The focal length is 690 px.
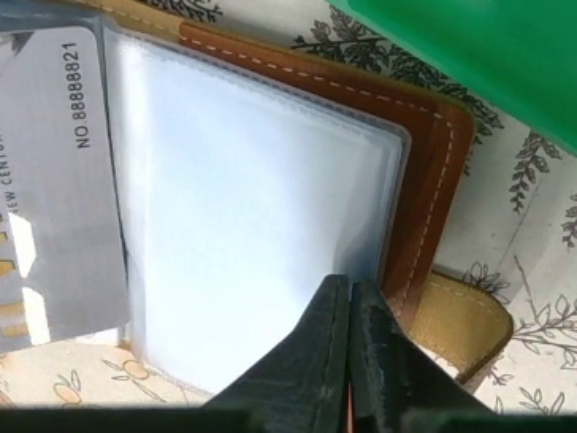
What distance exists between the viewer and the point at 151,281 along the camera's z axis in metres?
0.171

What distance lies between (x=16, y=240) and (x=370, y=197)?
80 millimetres

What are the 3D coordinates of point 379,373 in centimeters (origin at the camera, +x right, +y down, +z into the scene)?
(1.2, 2.1, 9.0)

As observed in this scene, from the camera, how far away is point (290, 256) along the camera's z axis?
147 millimetres

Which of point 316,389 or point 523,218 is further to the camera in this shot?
point 523,218

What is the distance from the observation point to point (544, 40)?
0.228 ft

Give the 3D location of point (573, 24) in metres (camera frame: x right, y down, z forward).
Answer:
(0.028, -0.019, 0.065)

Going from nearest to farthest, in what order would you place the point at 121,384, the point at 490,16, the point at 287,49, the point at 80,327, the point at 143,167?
the point at 490,16
the point at 287,49
the point at 143,167
the point at 80,327
the point at 121,384

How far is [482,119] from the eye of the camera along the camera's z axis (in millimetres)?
122

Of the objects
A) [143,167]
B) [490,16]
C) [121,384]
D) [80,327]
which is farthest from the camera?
[121,384]

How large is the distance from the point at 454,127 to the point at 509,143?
0.45 inches

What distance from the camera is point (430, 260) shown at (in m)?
0.138

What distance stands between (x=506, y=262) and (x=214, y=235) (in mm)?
63

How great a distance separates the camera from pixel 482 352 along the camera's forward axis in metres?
0.150

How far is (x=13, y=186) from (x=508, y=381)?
11.7 cm

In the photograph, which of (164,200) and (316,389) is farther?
(164,200)

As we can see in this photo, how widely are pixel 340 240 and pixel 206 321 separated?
0.159ft

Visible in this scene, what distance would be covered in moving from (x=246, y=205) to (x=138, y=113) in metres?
0.028

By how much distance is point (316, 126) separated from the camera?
12.6 cm

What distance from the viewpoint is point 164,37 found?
0.134 metres

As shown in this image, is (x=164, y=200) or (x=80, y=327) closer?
(x=164, y=200)

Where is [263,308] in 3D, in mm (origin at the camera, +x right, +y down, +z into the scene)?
(-5, 21, 160)

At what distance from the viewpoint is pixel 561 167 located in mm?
121
